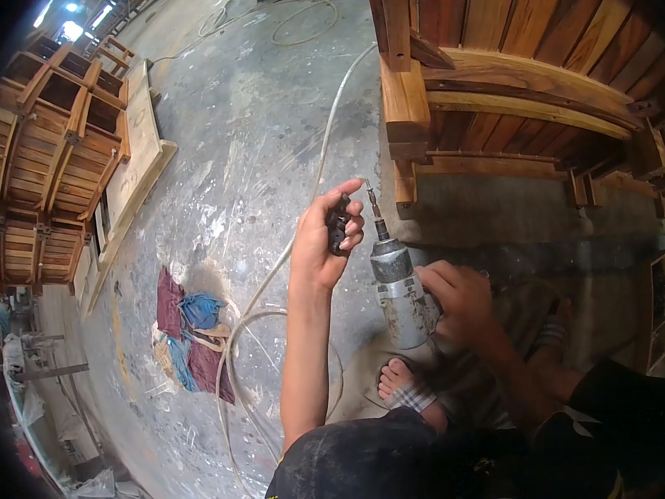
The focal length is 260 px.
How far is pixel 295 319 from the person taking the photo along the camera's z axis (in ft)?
0.97

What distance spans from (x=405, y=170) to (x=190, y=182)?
0.68 metres

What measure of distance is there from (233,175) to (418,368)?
2.287 ft

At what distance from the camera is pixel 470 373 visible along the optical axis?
0.48m

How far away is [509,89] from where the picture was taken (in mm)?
199

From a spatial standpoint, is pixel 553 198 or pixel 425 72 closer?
pixel 425 72

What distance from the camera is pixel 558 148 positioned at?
0.37m

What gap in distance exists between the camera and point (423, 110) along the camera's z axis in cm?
21.0

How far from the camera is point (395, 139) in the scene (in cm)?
25.0

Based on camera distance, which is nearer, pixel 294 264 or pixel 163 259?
pixel 294 264

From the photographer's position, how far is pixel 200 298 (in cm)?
68.6

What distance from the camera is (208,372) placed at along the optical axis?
2.143ft

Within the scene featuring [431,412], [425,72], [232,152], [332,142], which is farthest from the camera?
[232,152]

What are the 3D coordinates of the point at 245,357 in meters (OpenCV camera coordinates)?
(-0.243, 0.294, 0.628)

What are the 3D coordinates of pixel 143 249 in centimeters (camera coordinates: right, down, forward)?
(-74.4, -0.1, 79.6)

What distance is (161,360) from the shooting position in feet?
2.38

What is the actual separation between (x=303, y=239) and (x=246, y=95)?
2.358ft

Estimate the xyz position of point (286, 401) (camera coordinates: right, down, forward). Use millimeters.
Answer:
(-68, 211, 307)

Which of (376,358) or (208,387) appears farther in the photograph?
(208,387)

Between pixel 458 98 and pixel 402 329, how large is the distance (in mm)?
295

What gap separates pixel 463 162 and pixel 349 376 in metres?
0.56

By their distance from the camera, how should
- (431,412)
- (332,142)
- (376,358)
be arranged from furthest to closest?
(332,142) → (376,358) → (431,412)

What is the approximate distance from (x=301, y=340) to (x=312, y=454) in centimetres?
16.3
